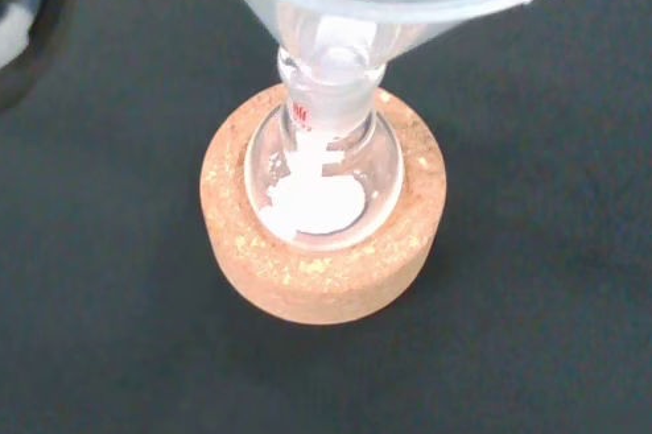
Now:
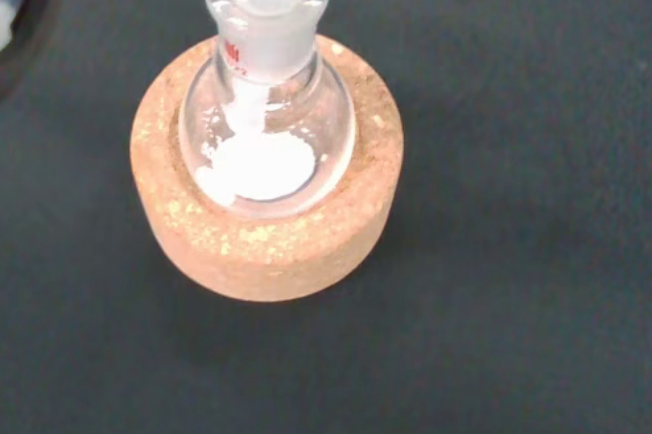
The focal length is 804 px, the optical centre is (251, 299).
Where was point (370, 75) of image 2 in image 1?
[415, 121]
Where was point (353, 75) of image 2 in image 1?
[399, 121]
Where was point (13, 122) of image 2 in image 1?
[90, 161]
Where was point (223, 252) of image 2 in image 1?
[285, 282]
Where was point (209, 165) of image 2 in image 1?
[270, 203]
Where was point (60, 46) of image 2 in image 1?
[130, 92]
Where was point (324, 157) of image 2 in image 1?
[374, 194]
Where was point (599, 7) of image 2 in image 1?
[625, 51]
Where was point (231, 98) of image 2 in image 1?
[294, 147]
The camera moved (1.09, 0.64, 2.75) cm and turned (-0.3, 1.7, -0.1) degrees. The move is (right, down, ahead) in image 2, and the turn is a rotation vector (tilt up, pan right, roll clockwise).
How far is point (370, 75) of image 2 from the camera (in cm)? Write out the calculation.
In image 1: (415, 121)
Lens distortion: small
With the camera's turn undone = (415, 121) rotated by (0.3, -1.7, 0.1) degrees = (391, 118)
Parallax in y = 118 − 75 = 43 px
Pixels from centre = 118 − 299 = -181 px
Depth = (focal length × move down − pixels from centre × move ahead) / parallax = (804 × 0.64 − (-181) × 2.75) / 43 = (514.56 − (-497.75)) / 43 = 1012.31 / 43 = 23.5 cm
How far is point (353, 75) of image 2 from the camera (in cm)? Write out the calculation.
In image 1: (399, 121)
Lens distortion: small
With the camera's turn undone = (399, 121) rotated by (0.3, -1.7, 0.1) degrees = (375, 118)
Parallax in y = 118 − 75 = 43 px
Pixels from centre = 118 − 299 = -181 px
Depth = (focal length × move down − pixels from centre × move ahead) / parallax = (804 × 0.64 − (-181) × 2.75) / 43 = (514.56 − (-497.75)) / 43 = 1012.31 / 43 = 23.5 cm
